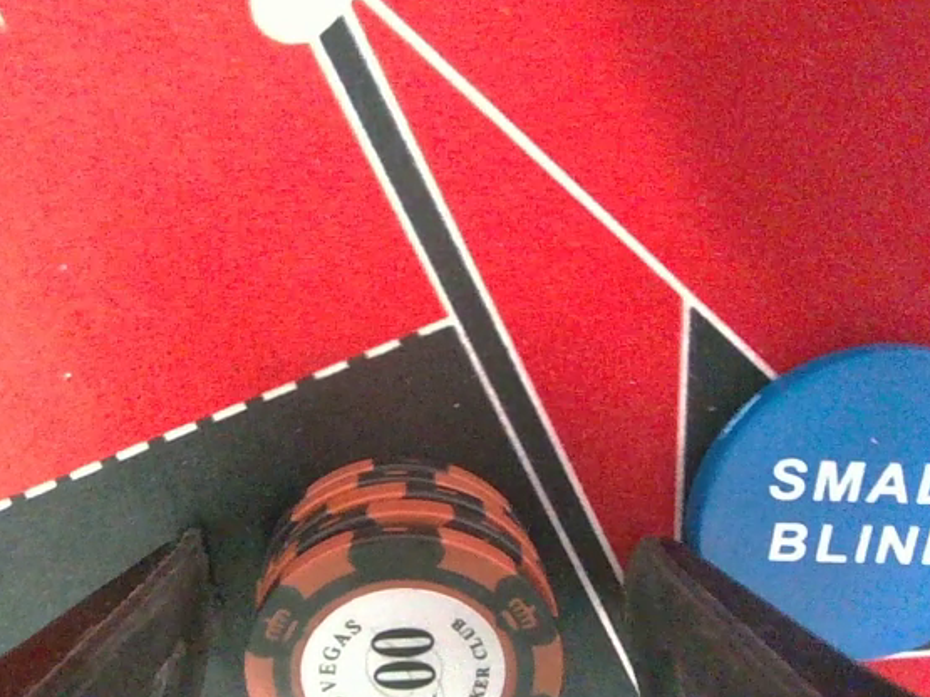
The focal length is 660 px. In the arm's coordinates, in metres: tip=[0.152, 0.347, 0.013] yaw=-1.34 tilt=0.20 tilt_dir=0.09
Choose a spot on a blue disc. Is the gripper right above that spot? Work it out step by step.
Blue disc: at (813, 506)
Where the gripper would land: (417, 573)
Offset right in the picture ≈ 0.054 m
Offset up in the picture ≈ 0.012 m
Picture right, in the arm's axes = (cos(yaw), sin(yaw)) = (cos(-1.34), sin(-1.34)) = (0.229, -0.973)
Picture up, in the arm's axes = (-sin(yaw), cos(yaw)) = (0.973, 0.229)
Move = offset right * picture right + offset up * picture up = 0.054 * (0.229, -0.973) + 0.012 * (0.973, 0.229) = (0.024, -0.050) m
Goal = tip + move = (0.152, 0.347) + (0.024, -0.050) = (0.176, 0.297) m
Distance to move = sqrt(0.024^2 + (-0.050)^2) = 0.055 m
Lined up (within 0.02 m)? 0.055 >= 0.02, so no
